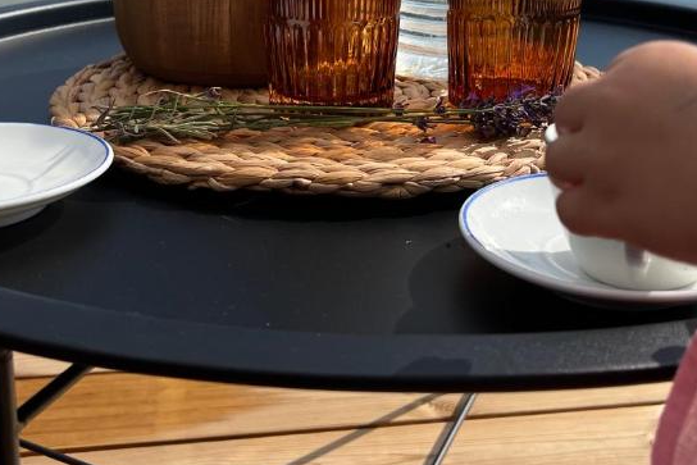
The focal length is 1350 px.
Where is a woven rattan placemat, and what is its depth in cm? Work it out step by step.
Location: (303, 146)
Edges: (51, 118), (540, 169)
Apparent size = √((540 - 51)² + (169 - 118)²) = 492 px
Actual size ≈ 28.6 cm
Distance = focal length · actual size / apparent size = 1350 · 28.6 / 492 = 78.5 cm
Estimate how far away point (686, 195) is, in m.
0.49
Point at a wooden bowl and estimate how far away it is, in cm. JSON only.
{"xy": [196, 3], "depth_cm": 86.9}
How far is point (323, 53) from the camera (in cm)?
83.1
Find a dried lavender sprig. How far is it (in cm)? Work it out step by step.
Location: (268, 117)
Edges: (95, 124), (551, 113)
Apparent size = √((551 - 95)² + (124 - 113)²) = 456 px
Actual size ≈ 27.7 cm
Distance = focal length · actual size / apparent size = 1350 · 27.7 / 456 = 82.0 cm
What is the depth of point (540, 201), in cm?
72.7
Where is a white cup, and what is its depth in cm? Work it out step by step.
Location: (624, 259)
Edges: (552, 205), (678, 288)
Apparent size = √((678 - 552)² + (288 - 205)²) = 151 px
Actual size ≈ 7.1 cm
Distance = focal length · actual size / apparent size = 1350 · 7.1 / 151 = 63.5 cm
